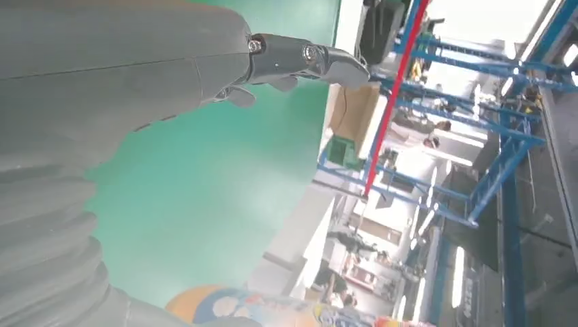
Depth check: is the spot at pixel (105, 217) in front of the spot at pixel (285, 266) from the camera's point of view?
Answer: Yes
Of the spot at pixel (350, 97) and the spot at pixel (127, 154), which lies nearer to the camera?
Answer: The spot at pixel (127, 154)
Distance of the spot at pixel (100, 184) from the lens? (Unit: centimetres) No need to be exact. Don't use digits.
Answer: Thirty-one centimetres
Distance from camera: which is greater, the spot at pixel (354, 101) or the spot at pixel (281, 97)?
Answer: The spot at pixel (354, 101)
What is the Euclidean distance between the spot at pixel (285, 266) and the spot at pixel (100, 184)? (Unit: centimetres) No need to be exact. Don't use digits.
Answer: One hundred forty-six centimetres
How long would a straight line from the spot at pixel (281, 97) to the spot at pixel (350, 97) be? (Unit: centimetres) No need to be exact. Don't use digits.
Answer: Fifty-one centimetres
